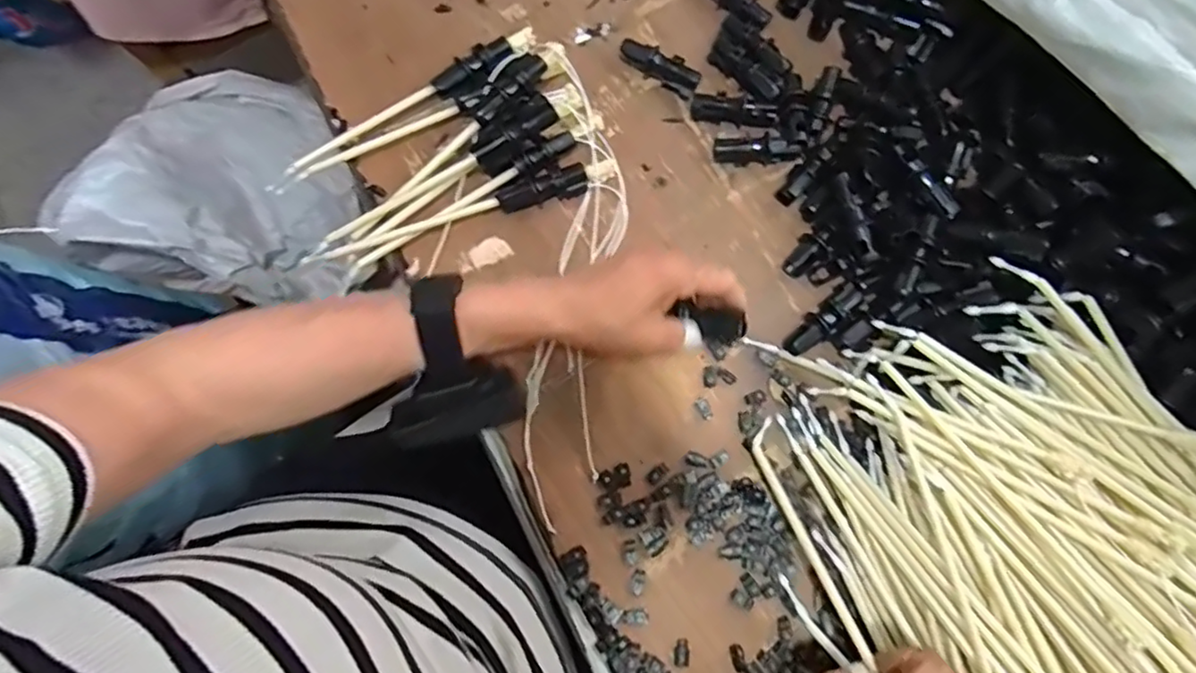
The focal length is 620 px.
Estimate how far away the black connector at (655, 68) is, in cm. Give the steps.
Edges: (622, 41), (697, 87)
Real span: about 7.0 cm
Span in pixels = sqrt((697 - 622)^2 + (87 - 41)^2) = 88 px
Distance from the camera = focal length * real span / span in pixels = 620 * 7.0 / 88 = 49.3 cm
